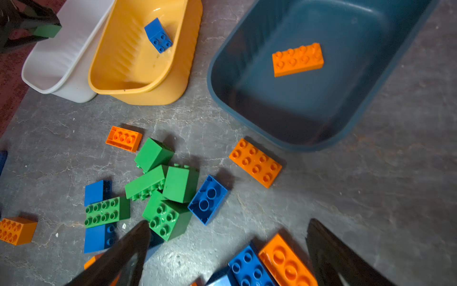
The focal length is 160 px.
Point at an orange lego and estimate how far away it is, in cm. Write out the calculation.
Pixel: (254, 162)
Edge pixels: (234, 148), (275, 178)
Apparent size = √((275 - 234)² + (178 - 148)²) = 51 px
Physical size ≈ 6.3 cm
Distance = focal length · physical size / apparent size = 160 · 6.3 / 51 = 19.8 cm
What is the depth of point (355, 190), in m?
0.179
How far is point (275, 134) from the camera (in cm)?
21.6
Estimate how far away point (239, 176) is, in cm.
21.9
